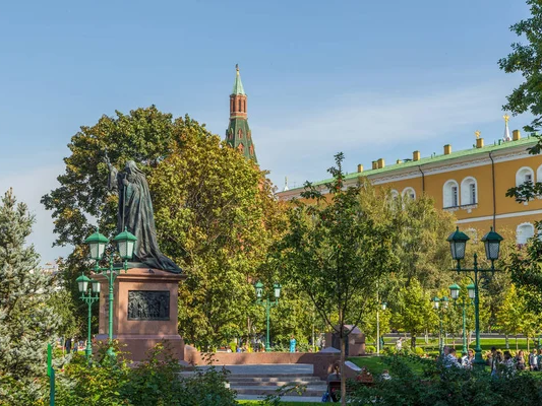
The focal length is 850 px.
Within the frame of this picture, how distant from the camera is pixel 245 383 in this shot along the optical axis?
2306cm

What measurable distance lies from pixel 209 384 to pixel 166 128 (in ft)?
97.7

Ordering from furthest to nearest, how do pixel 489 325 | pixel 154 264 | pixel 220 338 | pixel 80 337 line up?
pixel 489 325 → pixel 80 337 → pixel 220 338 → pixel 154 264

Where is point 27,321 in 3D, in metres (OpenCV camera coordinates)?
(-3.13, 1.53, 10.94)

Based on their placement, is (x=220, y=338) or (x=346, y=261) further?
(x=220, y=338)

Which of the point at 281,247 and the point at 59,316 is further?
the point at 281,247

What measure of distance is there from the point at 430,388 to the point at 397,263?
15.9 ft

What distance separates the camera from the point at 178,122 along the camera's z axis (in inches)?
1622

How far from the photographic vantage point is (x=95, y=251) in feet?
58.7

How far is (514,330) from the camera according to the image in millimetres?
43113

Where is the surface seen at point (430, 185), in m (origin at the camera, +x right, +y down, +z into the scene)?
(12.82, -1.43, 68.34)

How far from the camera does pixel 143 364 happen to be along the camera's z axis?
468 inches

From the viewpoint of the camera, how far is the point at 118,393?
1043cm

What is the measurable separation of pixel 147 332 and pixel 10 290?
1117 cm

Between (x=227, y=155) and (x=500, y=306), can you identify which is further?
(x=500, y=306)

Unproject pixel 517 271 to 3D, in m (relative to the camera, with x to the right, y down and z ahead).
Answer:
(4.67, 1.30, 16.17)

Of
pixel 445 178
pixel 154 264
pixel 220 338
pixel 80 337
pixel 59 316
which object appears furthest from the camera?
pixel 445 178

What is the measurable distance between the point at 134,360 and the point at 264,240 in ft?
51.8

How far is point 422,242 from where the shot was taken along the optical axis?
50341 millimetres

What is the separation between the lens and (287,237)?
50.1 ft

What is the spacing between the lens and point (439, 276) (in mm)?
49316

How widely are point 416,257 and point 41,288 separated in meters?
40.3

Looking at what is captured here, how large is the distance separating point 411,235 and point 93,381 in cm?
4080
